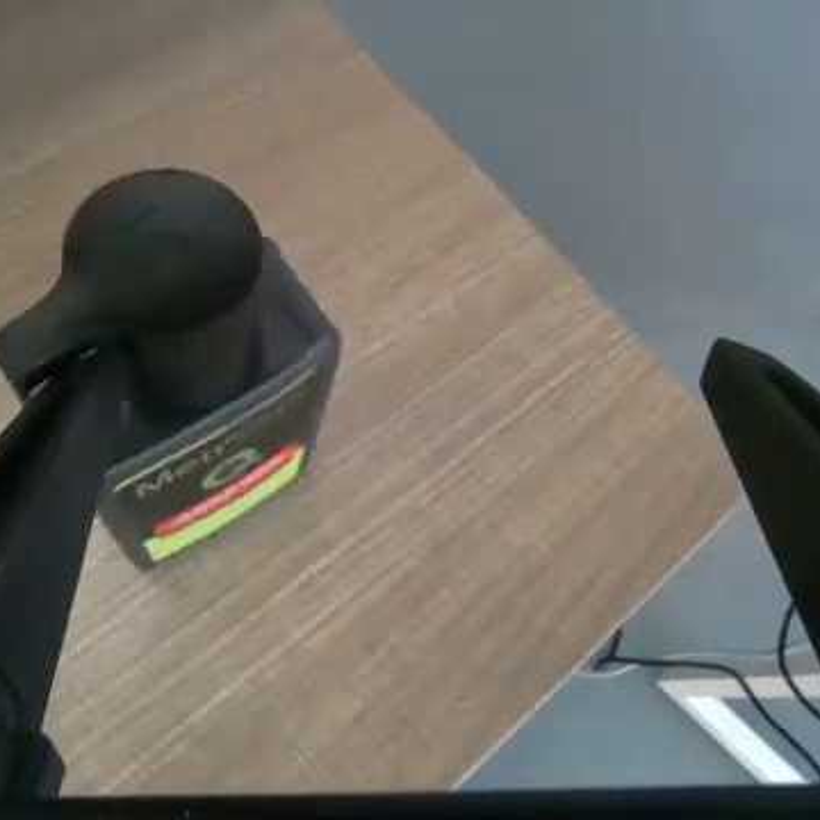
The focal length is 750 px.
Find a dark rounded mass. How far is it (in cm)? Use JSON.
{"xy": [162, 235], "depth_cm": 11.5}
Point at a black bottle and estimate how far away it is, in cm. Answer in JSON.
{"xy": [178, 297], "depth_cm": 11.4}
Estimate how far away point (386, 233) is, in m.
0.290
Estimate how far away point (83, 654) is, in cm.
21.7
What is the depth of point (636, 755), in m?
1.165
